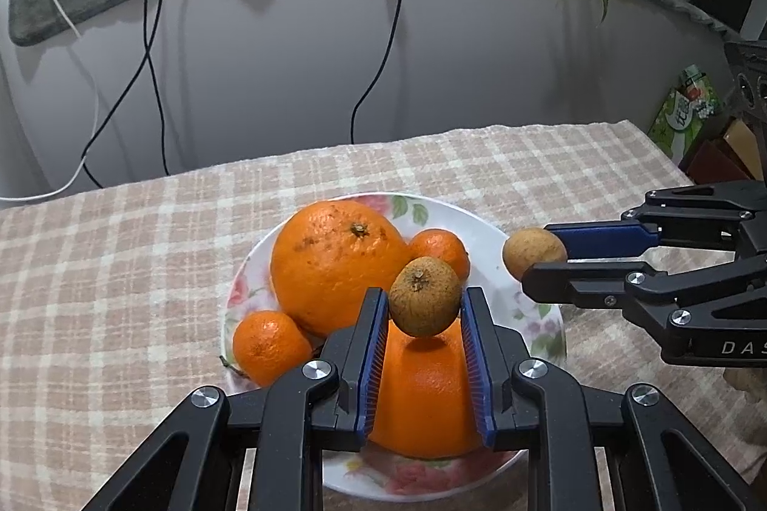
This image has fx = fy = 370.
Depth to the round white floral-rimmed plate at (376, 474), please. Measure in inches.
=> 5.0 in.
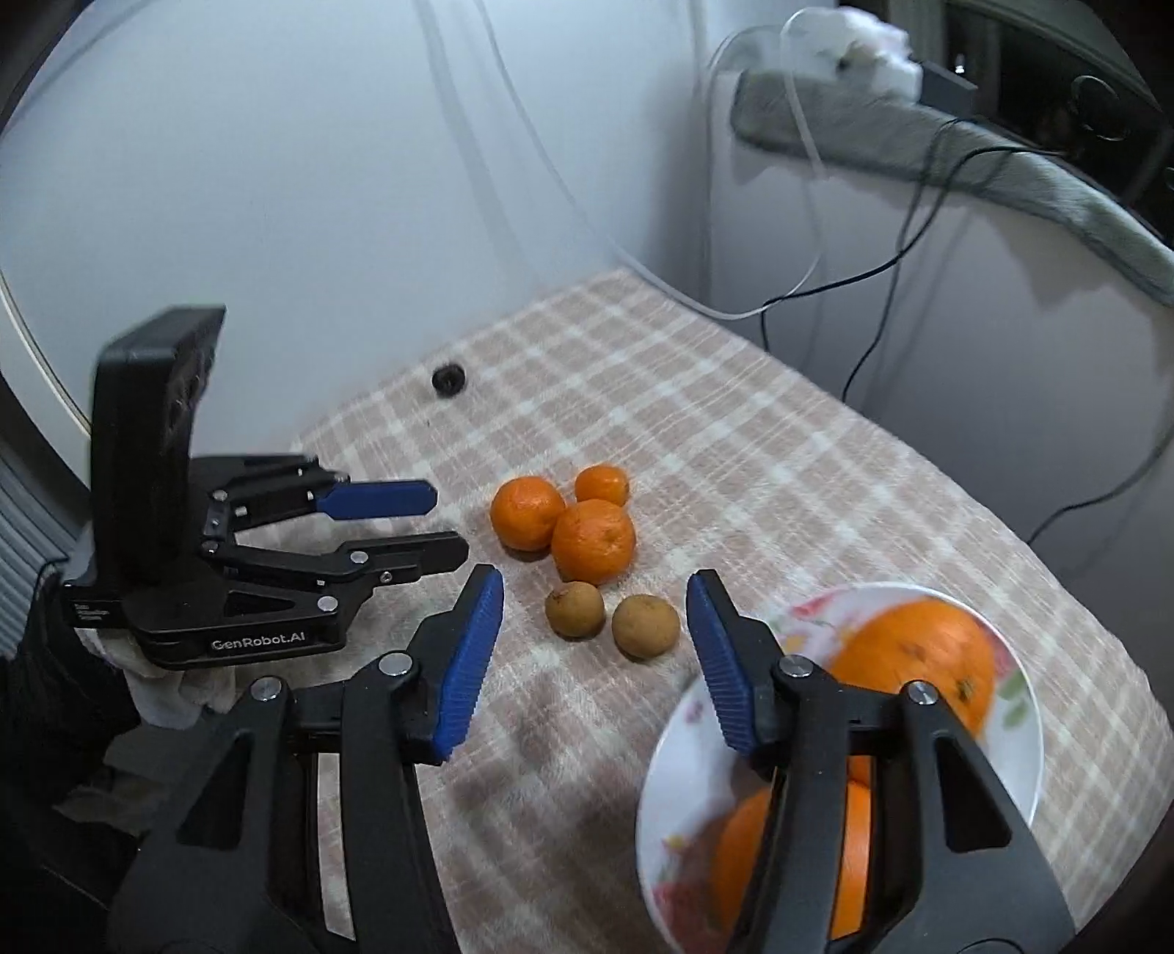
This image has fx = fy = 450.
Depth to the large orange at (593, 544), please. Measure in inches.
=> 7.7 in.
